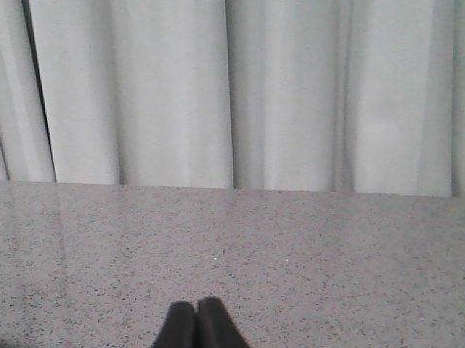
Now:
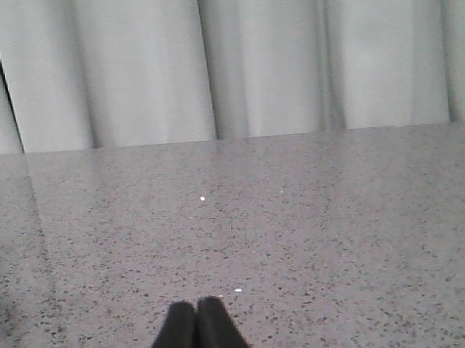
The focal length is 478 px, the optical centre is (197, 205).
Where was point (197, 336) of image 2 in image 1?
on the gripper
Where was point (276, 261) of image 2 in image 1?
[274, 338]
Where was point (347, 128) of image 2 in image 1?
[355, 191]
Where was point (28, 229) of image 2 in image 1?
[60, 273]
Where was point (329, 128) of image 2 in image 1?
[338, 188]
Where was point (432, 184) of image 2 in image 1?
[422, 269]
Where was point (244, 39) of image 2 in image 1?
[267, 102]
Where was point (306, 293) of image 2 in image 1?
out of view
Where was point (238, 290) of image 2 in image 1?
out of view
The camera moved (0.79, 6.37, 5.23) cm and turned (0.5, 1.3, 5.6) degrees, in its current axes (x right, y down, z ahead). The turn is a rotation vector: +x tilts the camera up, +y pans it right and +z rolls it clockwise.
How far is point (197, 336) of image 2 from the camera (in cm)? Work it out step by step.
Same point in image 1: it moves with the camera, so can't triangulate
Depth by eye ~ 9.4 cm
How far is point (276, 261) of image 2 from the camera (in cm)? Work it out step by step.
Same point in image 1: (274, 338)
Lens distortion: small
With the camera's turn undone = (274, 338) rotated by (-0.5, -1.3, -5.6) degrees = (276, 334)
Parallax in y = 334 - 261 = 73 px
Pixels from centre = 334 - 205 = 129 px
Depth = (focal length * move down - pixels from centre * move ahead) / parallax = (478 * 6.37 - 129 * 5.23) / 73 = (3044.86 - 674.67) / 73 = 2370.19 / 73 = 32.5 cm
